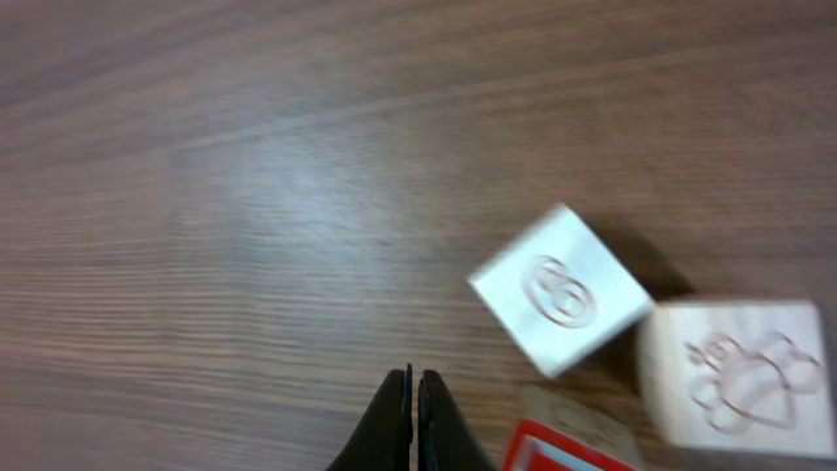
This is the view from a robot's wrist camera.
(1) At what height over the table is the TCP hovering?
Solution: The tips are 0.046 meters up.
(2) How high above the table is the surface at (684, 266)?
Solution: It's 0.000 meters up.
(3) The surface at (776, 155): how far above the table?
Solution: Its height is 0.000 meters.
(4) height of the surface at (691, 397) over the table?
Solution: It's 0.030 meters up.
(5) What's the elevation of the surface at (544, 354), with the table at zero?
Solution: It's 0.030 meters up.
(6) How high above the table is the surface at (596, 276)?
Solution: Its height is 0.030 meters.
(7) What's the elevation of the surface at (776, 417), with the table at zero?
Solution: Its height is 0.030 meters.
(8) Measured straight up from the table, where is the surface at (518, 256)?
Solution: It's 0.030 meters up.
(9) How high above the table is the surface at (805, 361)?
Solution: It's 0.030 meters up.
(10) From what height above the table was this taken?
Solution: It's 0.137 meters up.
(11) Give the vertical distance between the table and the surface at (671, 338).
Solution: It's 0.030 meters up.
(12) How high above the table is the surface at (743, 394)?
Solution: It's 0.030 meters up.
